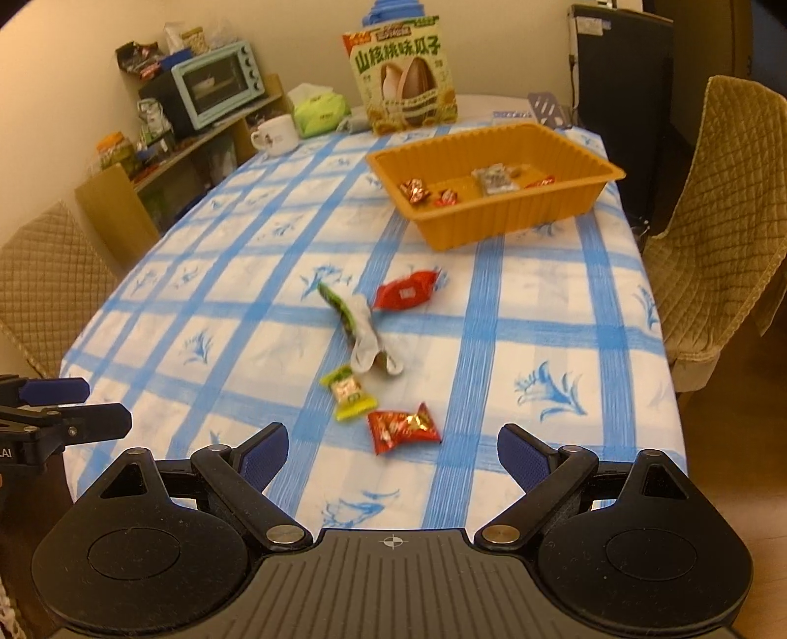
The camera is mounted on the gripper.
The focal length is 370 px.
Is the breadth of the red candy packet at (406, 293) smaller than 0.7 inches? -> nope
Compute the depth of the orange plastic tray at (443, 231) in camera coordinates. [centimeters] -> around 37.0 centimeters
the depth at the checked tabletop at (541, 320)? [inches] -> around 12.2 inches
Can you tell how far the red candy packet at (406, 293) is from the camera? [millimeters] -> around 335 millimeters
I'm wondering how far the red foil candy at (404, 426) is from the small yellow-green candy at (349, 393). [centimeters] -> around 5.6 centimeters
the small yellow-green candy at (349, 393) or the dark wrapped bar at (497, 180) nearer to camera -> the small yellow-green candy
